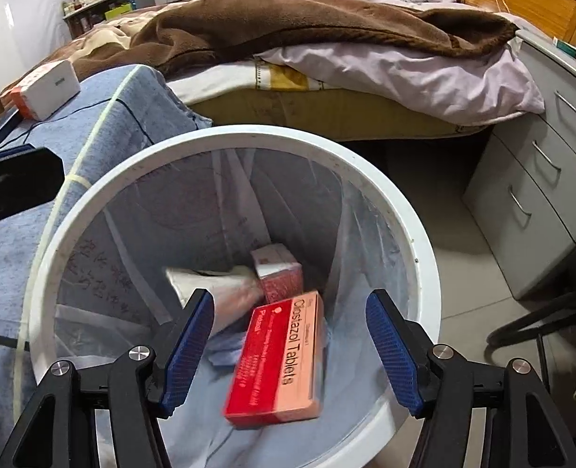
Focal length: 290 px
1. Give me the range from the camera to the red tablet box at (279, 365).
18 cm
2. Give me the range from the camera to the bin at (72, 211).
17 cm
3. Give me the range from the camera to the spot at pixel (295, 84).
53 cm
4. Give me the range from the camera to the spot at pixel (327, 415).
13 cm
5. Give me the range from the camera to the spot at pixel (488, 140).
62 cm
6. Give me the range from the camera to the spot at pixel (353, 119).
59 cm
